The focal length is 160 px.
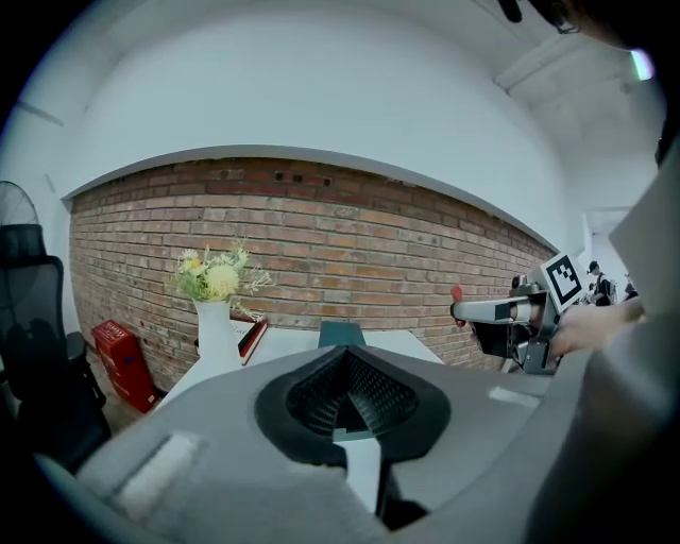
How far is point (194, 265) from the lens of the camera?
228 millimetres

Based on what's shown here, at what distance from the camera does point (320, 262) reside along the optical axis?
0.636m

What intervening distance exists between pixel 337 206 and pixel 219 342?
23.02 inches

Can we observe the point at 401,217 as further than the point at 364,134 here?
Yes

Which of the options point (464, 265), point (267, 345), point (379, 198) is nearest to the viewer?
point (267, 345)

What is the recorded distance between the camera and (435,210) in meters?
0.688

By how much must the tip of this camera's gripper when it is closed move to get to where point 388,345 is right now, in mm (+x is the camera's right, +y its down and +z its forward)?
(178, 253, 484)

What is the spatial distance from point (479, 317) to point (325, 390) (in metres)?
0.208

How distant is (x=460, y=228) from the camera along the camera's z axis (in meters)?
0.725

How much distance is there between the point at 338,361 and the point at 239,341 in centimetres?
49.1

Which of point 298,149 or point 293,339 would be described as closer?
point 298,149

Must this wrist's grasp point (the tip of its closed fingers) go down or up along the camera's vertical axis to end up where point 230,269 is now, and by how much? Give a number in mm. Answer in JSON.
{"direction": "up", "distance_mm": 54}

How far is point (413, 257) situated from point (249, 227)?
0.717 m

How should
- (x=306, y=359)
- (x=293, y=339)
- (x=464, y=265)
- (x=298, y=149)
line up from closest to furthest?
1. (x=306, y=359)
2. (x=298, y=149)
3. (x=293, y=339)
4. (x=464, y=265)

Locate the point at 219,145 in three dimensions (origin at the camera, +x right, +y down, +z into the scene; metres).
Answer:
(-0.422, -0.431, 0.388)

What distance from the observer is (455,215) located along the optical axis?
2.329 feet

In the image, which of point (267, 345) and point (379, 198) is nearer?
point (267, 345)

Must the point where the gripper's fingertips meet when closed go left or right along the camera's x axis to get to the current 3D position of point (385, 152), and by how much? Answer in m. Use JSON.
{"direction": "right", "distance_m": 0.145}

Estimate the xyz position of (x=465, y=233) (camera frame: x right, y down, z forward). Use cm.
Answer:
(67.3, -19.8, 73.3)

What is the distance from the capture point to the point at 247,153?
1.531 feet

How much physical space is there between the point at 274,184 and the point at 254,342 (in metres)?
0.593

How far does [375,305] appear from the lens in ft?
2.277

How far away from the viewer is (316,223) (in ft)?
2.017

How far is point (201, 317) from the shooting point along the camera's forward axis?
245 mm

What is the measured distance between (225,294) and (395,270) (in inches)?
24.74

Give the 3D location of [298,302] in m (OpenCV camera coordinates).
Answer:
(-0.180, 0.135, 0.639)

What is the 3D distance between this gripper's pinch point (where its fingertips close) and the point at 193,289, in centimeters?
29.2
